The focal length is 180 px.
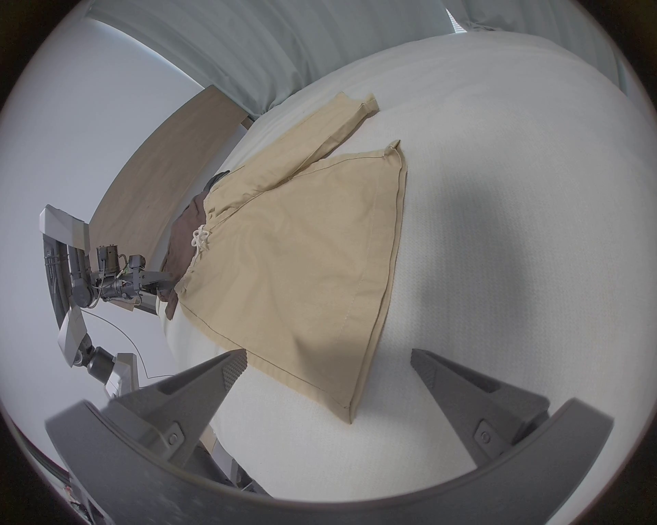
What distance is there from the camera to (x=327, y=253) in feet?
0.523

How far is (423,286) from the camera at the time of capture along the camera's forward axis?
0.341 feet

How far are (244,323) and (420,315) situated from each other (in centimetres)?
17.7

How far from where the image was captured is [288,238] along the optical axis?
19.8cm

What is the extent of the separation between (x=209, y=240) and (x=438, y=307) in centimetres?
43.5

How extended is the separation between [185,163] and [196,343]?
42.37 inches

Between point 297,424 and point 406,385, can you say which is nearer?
point 406,385

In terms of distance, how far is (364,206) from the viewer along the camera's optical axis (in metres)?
0.156

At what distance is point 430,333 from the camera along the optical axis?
0.297 ft

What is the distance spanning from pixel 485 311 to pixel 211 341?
1.000 ft

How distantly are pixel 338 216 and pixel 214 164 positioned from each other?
1.201 meters

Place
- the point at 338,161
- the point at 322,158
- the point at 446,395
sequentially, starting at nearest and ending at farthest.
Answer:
the point at 446,395 < the point at 338,161 < the point at 322,158

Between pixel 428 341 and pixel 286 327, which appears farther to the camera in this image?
pixel 286 327

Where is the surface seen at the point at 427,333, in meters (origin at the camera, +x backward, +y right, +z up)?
(-0.092, 0.059, -0.041)

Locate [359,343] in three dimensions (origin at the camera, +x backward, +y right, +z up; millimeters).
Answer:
(-112, 21, -54)

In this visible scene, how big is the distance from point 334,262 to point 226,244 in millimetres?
238

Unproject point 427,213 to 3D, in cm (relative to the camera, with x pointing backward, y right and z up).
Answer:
(-12.0, 7.5, 3.7)

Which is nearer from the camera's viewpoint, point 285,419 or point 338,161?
point 285,419

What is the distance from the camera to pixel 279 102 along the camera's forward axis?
943 mm

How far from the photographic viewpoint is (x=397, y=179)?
0.146 metres

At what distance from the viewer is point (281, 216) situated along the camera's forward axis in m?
0.229

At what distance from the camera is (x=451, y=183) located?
0.380 ft

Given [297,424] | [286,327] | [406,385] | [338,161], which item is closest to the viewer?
[406,385]
